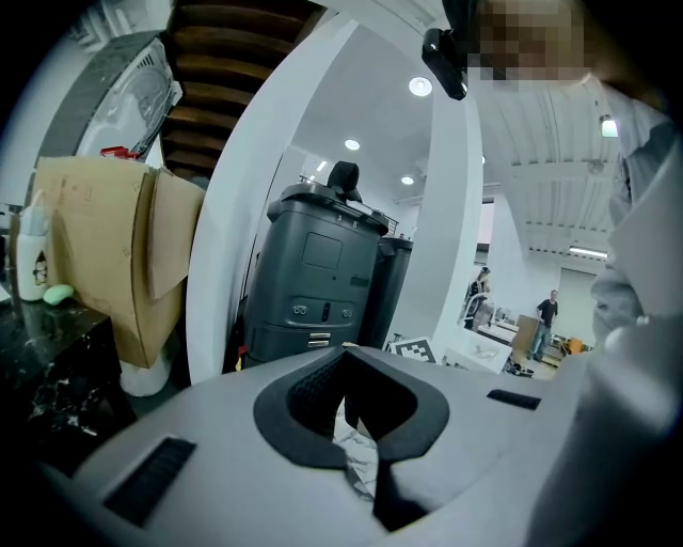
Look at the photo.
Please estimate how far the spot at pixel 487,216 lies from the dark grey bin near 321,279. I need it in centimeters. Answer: about 681.0 cm
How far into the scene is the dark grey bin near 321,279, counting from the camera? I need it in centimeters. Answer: about 66.0 cm
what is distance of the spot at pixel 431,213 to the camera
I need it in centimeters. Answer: about 71.1 cm
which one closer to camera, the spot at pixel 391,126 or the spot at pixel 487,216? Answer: the spot at pixel 391,126
